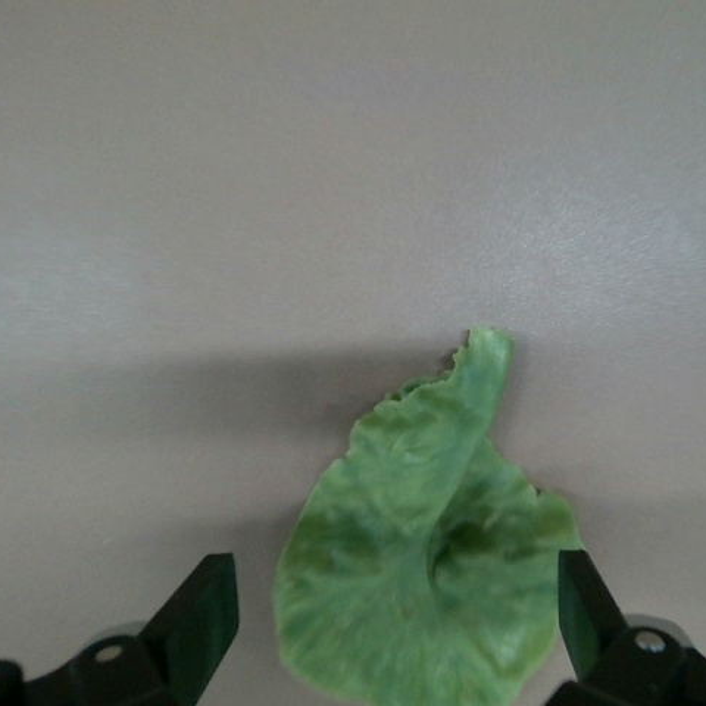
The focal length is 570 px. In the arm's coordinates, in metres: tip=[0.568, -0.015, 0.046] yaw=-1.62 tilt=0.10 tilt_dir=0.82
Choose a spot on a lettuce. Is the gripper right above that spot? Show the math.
Lettuce: at (425, 575)
Where the gripper would land: (409, 528)
Offset right in the picture ~ 0.005 m
Offset up in the picture ~ -0.017 m
Picture right, in the arm's axes = (cos(yaw), sin(yaw)) = (cos(-1.62), sin(-1.62)) = (-0.049, -0.999)
Picture up, in the arm's axes = (-sin(yaw), cos(yaw)) = (0.999, -0.049)
Move = offset right * picture right + offset up * picture up = 0.005 * (-0.049, -0.999) + (-0.017) * (0.999, -0.049) = (-0.017, -0.004) m
Target = tip + move = (0.568, -0.015) + (-0.017, -0.004) = (0.551, -0.019) m
Length of the move = sqrt((-0.017)**2 + (-0.004)**2) = 0.017 m
Lined up (within 0.02 m)? 0.017 < 0.02, so yes
